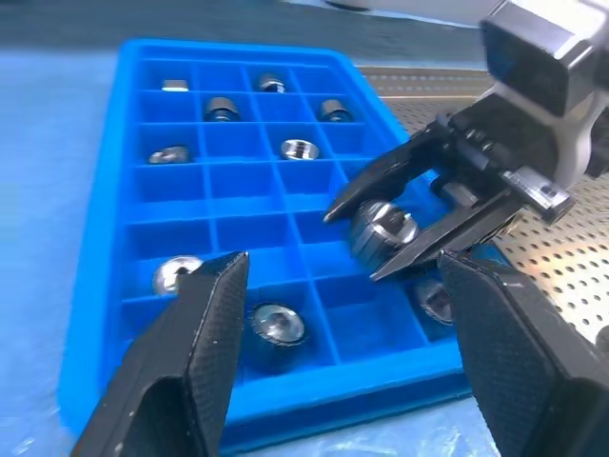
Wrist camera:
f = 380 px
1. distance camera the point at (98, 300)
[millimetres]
157
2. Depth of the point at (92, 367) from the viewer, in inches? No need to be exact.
5
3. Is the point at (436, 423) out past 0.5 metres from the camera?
no
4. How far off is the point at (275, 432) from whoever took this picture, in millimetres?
165
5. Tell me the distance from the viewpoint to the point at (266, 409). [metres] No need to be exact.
0.14
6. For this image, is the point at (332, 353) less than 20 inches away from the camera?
yes
